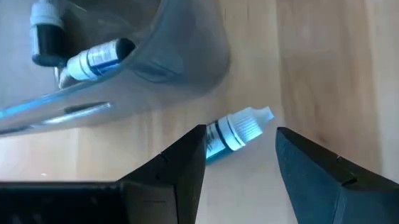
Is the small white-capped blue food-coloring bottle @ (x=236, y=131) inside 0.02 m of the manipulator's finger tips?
Yes.
